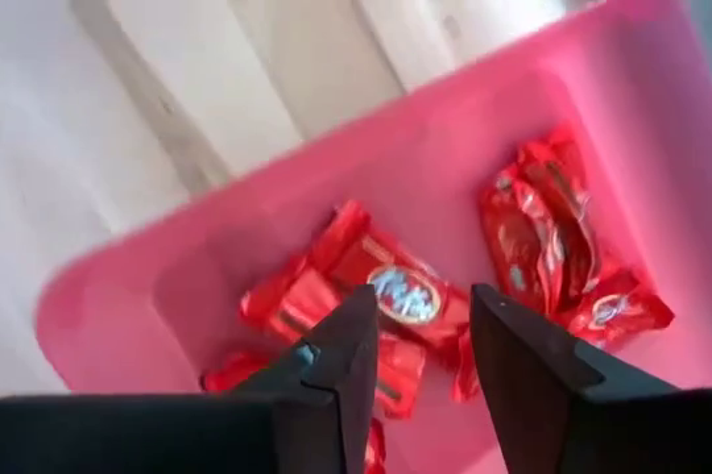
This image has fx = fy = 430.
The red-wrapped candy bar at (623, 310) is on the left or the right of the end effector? right
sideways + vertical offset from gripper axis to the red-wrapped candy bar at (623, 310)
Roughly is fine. 11 centimetres to the right and 6 centimetres down
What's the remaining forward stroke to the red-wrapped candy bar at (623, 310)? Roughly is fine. 10 centimetres
